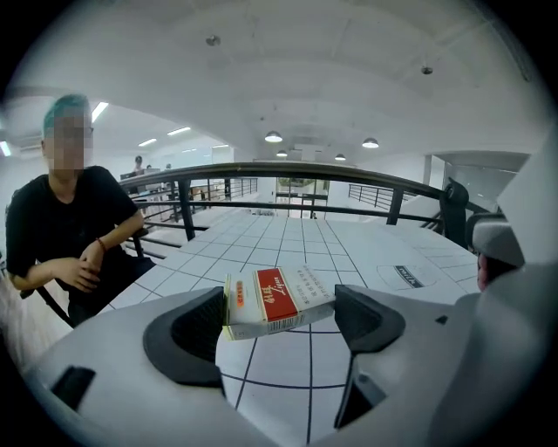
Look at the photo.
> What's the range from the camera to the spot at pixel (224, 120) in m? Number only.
3.12
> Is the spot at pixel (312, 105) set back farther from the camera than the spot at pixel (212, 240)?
yes
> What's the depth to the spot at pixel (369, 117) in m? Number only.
3.22
